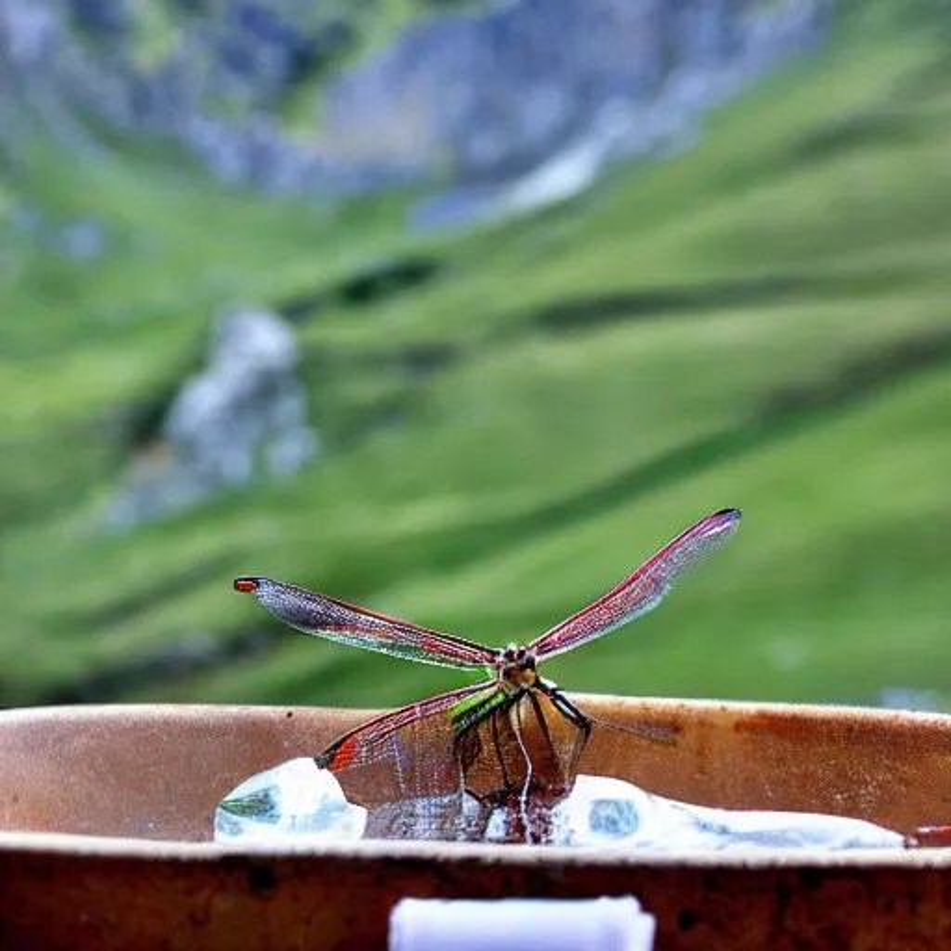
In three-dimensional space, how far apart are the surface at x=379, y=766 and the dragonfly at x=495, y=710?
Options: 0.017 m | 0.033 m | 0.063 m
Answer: 0.017 m
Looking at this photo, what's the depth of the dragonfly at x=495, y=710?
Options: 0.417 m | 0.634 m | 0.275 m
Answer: 0.275 m
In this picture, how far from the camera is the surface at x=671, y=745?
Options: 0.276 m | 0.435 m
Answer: 0.276 m
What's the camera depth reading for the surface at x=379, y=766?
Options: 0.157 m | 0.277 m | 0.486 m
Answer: 0.277 m
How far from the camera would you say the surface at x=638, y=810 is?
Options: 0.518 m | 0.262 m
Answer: 0.262 m
